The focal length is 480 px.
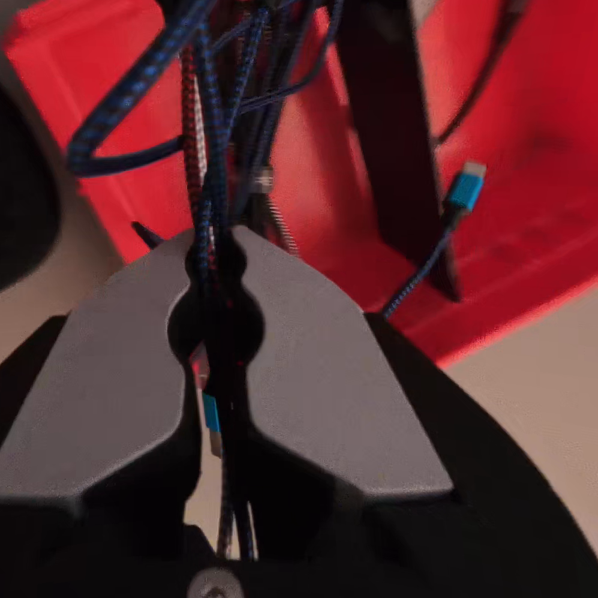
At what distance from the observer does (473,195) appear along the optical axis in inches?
7.65

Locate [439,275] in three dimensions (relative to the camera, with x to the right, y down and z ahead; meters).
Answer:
(0.074, -0.015, 0.282)

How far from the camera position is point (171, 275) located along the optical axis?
0.345 feet

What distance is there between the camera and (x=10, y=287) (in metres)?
0.238

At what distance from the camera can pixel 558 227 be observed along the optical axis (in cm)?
30.7

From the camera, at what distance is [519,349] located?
1.604ft

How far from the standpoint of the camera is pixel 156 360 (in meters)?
0.083

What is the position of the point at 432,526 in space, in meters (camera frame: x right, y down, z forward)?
(0.016, 0.028, 0.067)

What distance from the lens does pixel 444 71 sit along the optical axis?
0.297m

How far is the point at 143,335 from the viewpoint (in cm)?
8.8

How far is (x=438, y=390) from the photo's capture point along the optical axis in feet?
0.282
